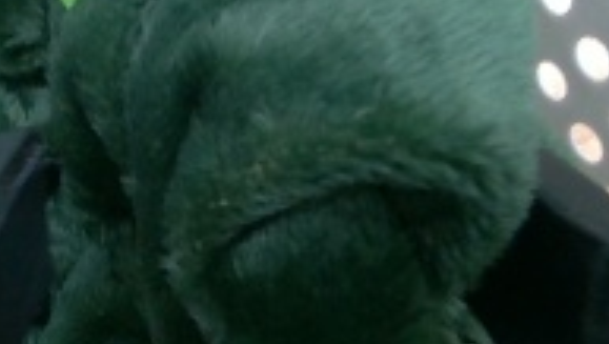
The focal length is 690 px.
Euclidean distance the point at 342,269 to the dark green plush toy located at 266,121 (centimeters)	1.7
d_depth(the point at 86,320, the point at 399,26) (centimeters)	4.2
camera range to the dark green plush toy located at 266,121 (centimeters)	6.9
camera depth of the point at 219,36 (centimeters)	7.4
the point at 159,231 depth from viewpoint (centimeters)	7.2
distance from camera to the point at 342,269 (centimeters)	7.2
the point at 304,282 distance to camera (centimeters)	7.2
the point at 418,134 observed depth (centimeters)	6.8
